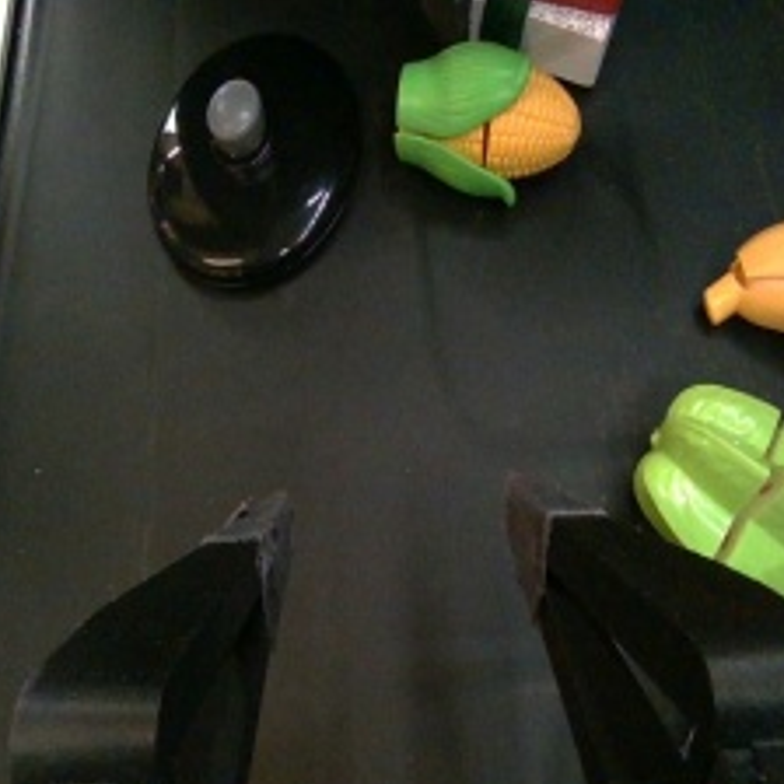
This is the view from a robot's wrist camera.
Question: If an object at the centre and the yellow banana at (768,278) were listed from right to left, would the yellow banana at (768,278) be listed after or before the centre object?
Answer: Before

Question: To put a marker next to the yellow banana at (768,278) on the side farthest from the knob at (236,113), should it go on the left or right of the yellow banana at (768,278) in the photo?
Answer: Right

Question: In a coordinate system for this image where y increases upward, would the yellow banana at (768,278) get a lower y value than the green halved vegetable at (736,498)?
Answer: No

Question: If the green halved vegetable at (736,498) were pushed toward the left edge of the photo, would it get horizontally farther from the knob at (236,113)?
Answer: No

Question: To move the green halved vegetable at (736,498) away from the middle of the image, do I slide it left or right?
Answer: Right

